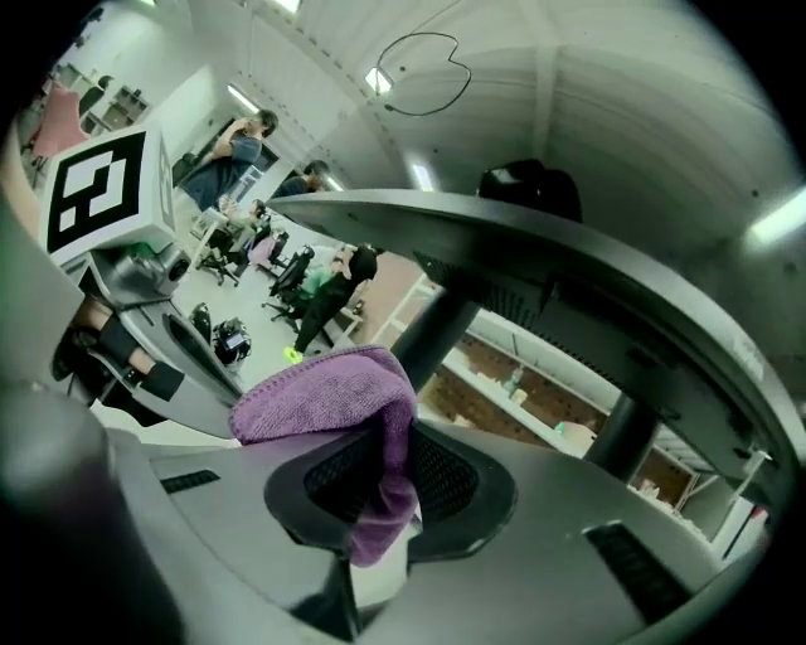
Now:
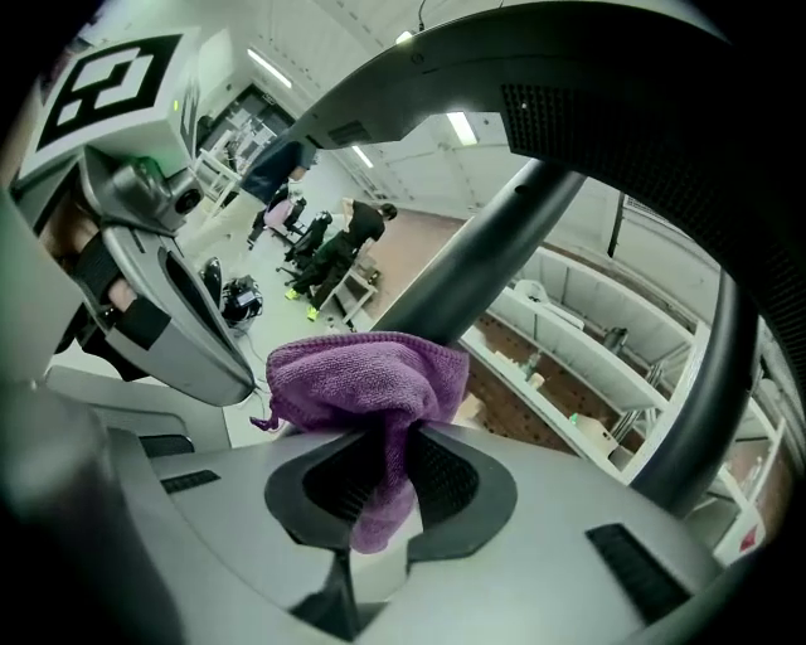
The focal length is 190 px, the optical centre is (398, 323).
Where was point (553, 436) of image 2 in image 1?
[544, 443]
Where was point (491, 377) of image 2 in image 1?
[478, 395]
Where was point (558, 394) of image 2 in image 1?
[544, 405]
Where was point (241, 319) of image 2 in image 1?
[231, 361]
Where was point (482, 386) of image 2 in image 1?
[471, 405]
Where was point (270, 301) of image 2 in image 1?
[258, 341]
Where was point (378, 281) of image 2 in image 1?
[362, 310]
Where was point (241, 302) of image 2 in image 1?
[230, 346]
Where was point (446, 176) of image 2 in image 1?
hidden
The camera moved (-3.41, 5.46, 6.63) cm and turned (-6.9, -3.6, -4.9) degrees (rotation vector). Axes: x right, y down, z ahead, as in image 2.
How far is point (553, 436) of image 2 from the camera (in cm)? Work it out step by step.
Match in image 1: (544, 443)
Lens distortion: too large to triangulate
Depth ≈ 108.3 cm
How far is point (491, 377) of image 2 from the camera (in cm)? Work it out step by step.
Match in image 1: (478, 395)
Lens distortion: small
With the camera's turn undone = (478, 395) rotated by (6.9, 3.6, 4.9) degrees = (483, 378)
Shift in x = 483 − 491 = -8 px, too small to triangulate
Depth ≈ 154.9 cm
